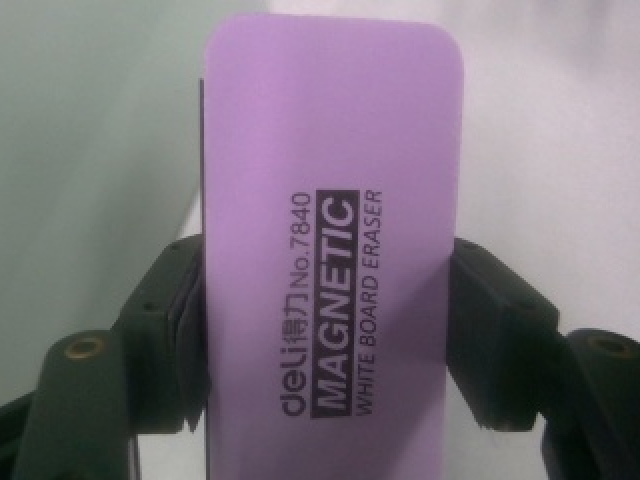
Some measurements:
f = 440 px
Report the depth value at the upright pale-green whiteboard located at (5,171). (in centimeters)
About 16.4 cm
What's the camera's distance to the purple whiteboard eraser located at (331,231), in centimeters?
About 8.2 cm
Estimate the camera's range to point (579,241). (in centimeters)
About 18.2 cm
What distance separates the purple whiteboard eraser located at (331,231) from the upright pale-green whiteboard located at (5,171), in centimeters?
About 15.6 cm
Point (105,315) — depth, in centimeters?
About 14.9 cm
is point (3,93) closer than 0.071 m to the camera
No
